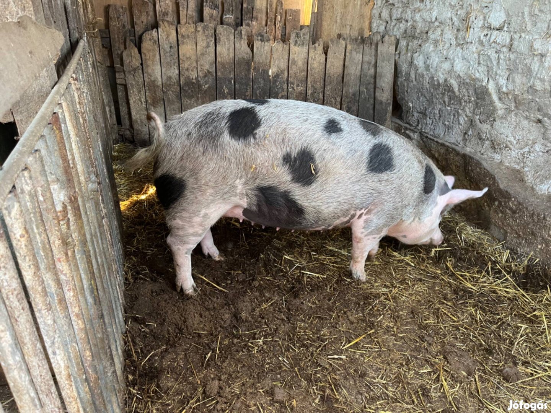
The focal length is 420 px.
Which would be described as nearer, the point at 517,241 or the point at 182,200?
the point at 182,200

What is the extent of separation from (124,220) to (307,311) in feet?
6.58

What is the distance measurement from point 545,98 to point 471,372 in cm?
221

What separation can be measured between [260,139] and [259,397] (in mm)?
1637

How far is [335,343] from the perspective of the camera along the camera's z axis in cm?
296

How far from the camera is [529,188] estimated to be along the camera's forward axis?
3.64 metres

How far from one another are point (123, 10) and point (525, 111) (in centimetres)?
404

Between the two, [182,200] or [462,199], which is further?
[462,199]

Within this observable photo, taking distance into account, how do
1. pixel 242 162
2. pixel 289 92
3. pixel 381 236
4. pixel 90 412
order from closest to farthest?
pixel 90 412
pixel 242 162
pixel 381 236
pixel 289 92

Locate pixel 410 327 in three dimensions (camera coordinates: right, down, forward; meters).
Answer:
(1.00, 0.90, 3.16)

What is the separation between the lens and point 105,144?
10.7 feet

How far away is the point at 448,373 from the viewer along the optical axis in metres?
2.80

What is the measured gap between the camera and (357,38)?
16.4 ft

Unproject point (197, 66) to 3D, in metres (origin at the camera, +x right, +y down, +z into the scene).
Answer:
(-0.87, -1.55, 4.72)

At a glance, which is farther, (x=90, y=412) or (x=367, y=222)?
(x=367, y=222)

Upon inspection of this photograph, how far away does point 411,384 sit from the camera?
271cm

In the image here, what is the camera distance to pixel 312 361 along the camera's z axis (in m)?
2.79

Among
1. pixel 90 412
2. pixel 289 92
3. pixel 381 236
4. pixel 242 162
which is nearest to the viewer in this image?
pixel 90 412

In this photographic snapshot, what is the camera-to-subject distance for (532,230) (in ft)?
11.9

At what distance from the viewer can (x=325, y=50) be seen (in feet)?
16.3

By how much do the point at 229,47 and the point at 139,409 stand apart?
146 inches

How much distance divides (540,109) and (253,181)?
2.44 meters

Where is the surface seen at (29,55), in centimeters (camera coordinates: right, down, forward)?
(-92, -57, 159)
